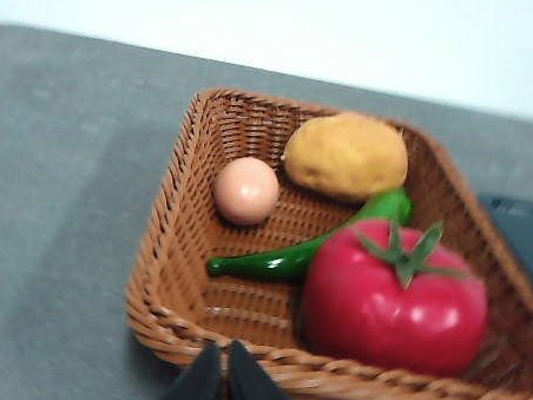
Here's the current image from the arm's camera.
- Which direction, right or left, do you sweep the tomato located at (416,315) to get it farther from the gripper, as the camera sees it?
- right
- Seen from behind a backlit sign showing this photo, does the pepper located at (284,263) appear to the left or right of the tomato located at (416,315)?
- right
